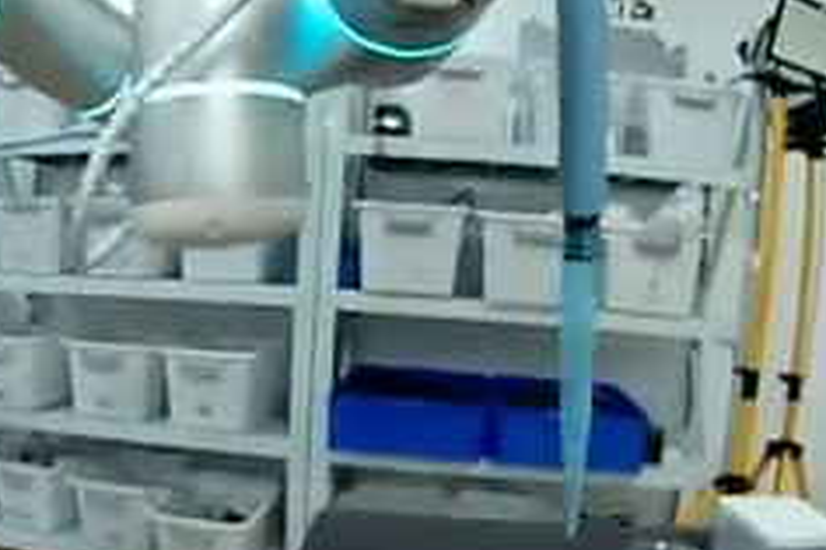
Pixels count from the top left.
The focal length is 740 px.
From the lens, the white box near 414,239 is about 186.0 cm away.
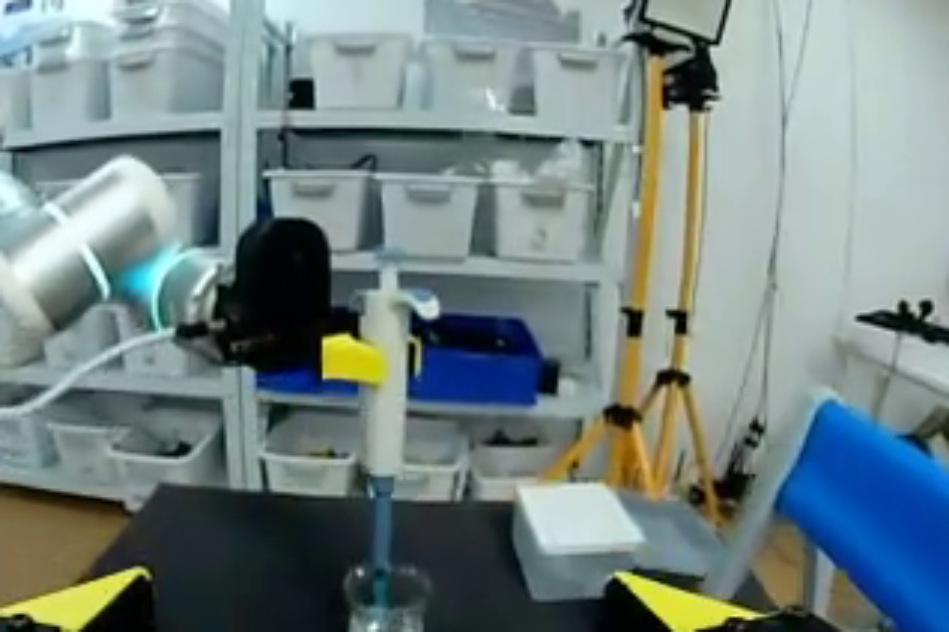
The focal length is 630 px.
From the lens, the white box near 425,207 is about 168.7 cm away.
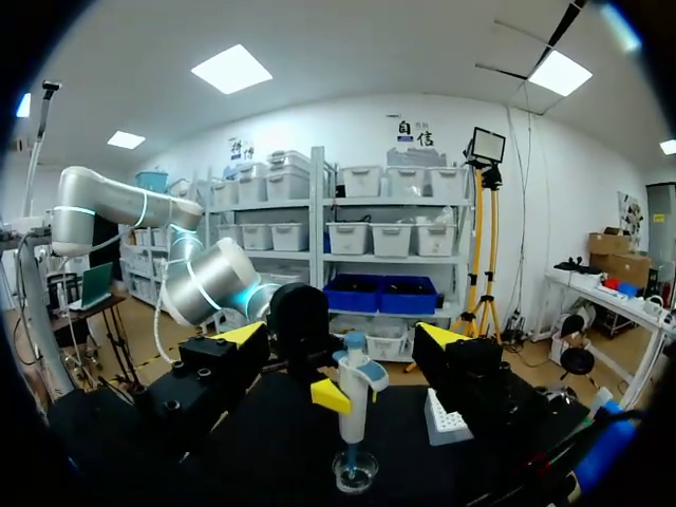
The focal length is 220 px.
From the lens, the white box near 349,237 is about 157.8 cm away.
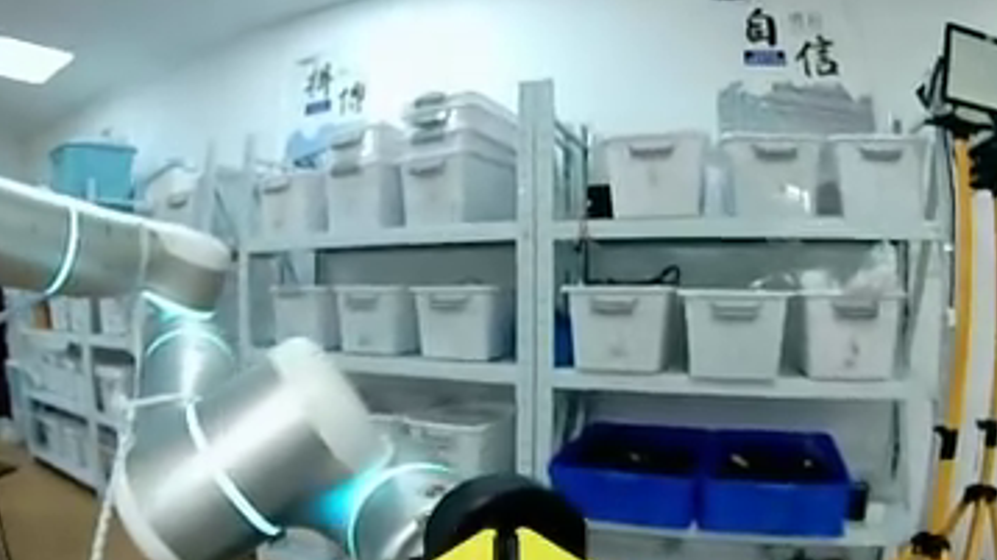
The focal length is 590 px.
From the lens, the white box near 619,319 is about 153.4 cm away.
